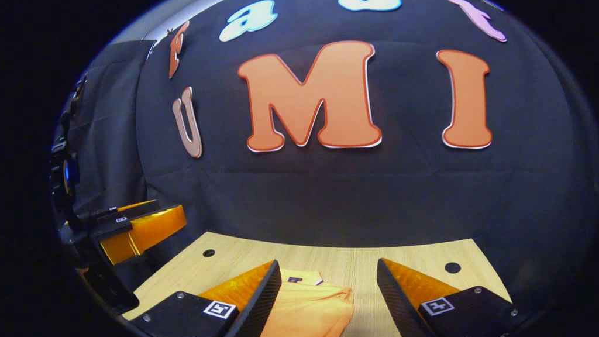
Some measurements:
Q: the spot at (436, 185) vs the worktop seen at (369, 259), which is further away
A: the worktop seen at (369, 259)
Q: how far away is the spot at (371, 120) from the camera in this shot
A: ~399 millimetres
Q: Quick sanity check: the spot at (461, 218) more than 250 millimetres out from the camera? Write 1 for yes and 0 for no.
A: 1
Q: does the spot at (354, 293) sit further than 200 millimetres away from the lens
Write 1 for yes and 0 for no.
A: 1
Q: closest to cam between the spot at (340, 174) and the spot at (424, 93)?
A: the spot at (424, 93)
Q: the camera and the spot at (378, 50) less than 700 millimetres apart? Write 1 for yes and 0 for no.
A: 1
Q: distance the worktop seen at (369, 259) and the spot at (354, 293)
A: ~160 millimetres
